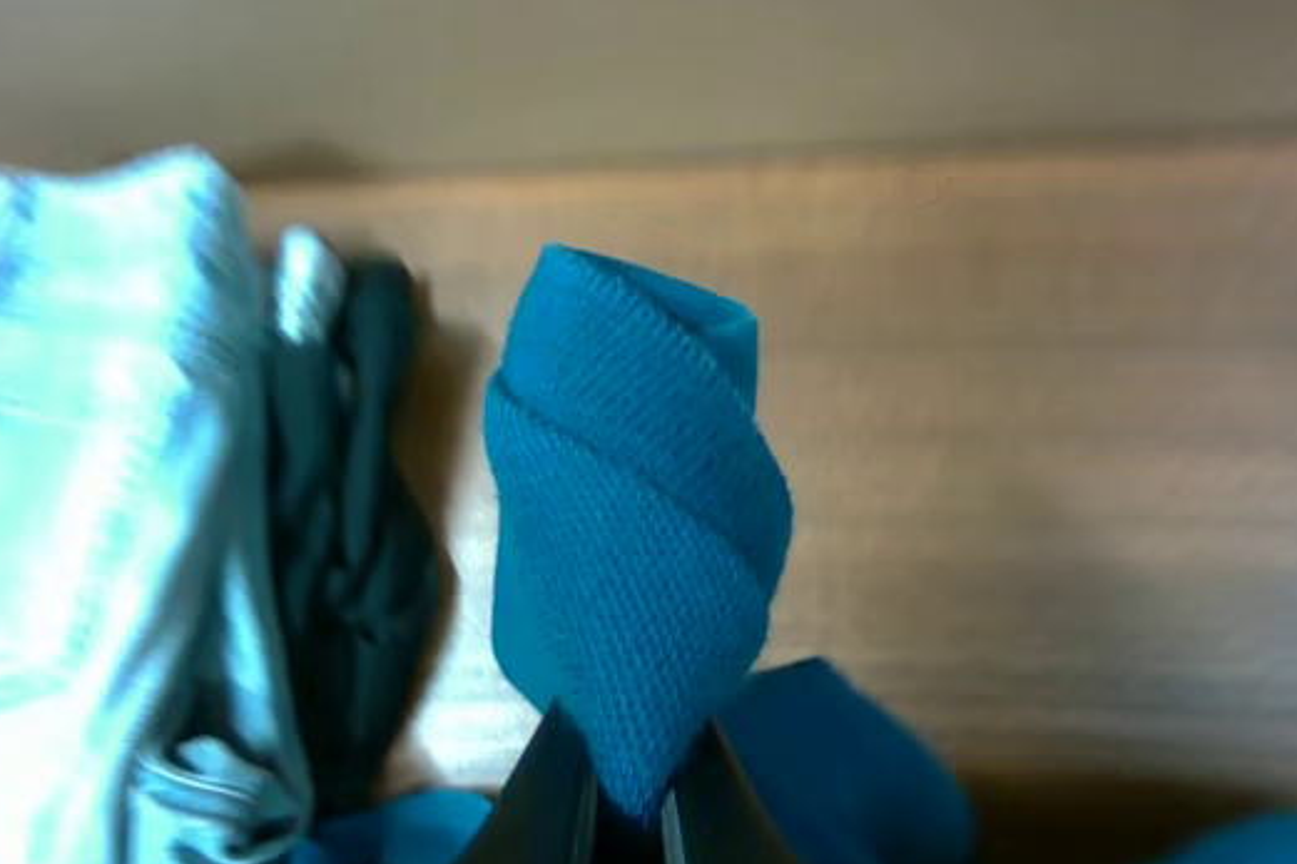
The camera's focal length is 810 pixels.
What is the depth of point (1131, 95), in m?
0.315
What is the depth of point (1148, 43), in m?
0.287
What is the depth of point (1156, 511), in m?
0.297
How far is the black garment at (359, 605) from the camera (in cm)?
32.3
